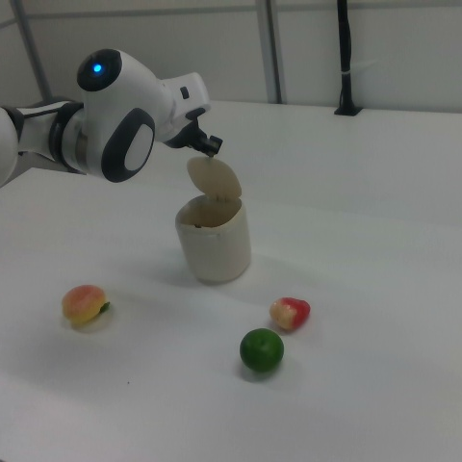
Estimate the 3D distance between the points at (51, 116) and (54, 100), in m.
0.042
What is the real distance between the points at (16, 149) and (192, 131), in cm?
36.9
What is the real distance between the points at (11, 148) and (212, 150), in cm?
42.6
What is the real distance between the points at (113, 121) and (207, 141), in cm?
23.6
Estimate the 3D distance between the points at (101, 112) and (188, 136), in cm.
20.0
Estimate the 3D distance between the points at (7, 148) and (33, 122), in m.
0.194
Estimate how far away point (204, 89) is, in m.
0.922
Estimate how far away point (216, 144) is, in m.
1.025
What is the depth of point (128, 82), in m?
0.803
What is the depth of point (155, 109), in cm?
87.2
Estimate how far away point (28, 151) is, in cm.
83.7
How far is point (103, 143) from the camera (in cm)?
81.4
